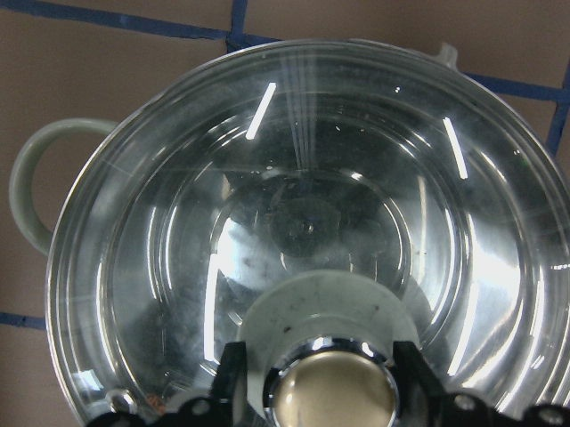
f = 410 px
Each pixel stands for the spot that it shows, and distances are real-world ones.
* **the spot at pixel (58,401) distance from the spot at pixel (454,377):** 31.3 cm
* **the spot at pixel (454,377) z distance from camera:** 23.3 cm
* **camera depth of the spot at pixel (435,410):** 10.7 cm
